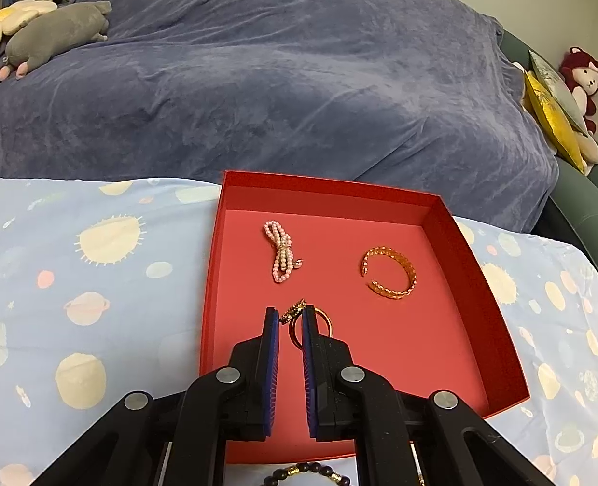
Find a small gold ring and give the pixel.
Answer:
(324, 323)

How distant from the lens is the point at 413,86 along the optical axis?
0.838 m

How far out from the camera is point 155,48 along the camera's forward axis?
0.701 m

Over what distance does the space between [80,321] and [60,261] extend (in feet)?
0.236

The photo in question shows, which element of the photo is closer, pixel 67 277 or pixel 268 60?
pixel 67 277

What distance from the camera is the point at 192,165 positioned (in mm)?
710

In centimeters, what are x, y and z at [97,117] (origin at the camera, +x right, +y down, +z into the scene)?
(-51.6, -32.5, 59.1)

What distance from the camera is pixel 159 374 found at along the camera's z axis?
0.180 m

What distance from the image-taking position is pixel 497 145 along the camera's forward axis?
2.554ft

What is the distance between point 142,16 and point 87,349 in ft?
3.978

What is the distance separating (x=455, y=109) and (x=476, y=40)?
660mm

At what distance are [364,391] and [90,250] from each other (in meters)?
0.267

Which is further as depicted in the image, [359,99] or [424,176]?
[424,176]

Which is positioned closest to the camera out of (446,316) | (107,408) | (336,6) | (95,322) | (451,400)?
(451,400)

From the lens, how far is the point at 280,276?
26.4cm

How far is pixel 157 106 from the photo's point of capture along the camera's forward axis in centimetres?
61.4

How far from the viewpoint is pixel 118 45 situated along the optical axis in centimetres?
68.8

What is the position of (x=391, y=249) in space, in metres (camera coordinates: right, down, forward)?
(0.097, 0.007, 0.304)
